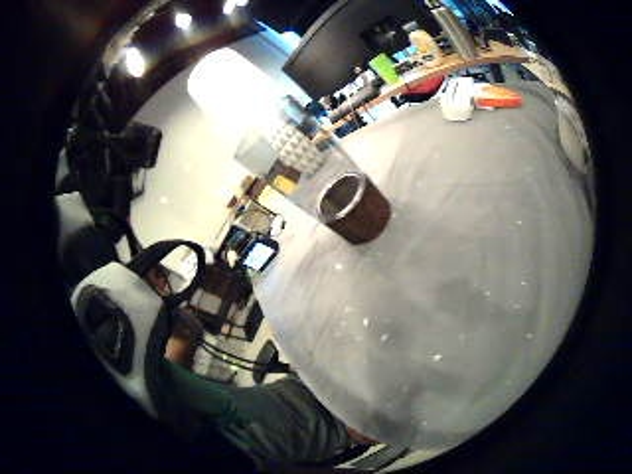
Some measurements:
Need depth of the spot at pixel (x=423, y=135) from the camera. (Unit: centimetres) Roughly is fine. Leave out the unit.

29

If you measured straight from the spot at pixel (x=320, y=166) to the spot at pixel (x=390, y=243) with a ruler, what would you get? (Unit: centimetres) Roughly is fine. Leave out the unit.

15

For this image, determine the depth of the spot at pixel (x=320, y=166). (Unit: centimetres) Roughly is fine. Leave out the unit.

17

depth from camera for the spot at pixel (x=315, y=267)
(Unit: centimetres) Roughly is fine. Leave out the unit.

30

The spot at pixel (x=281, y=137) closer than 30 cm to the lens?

yes

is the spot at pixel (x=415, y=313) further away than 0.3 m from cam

no

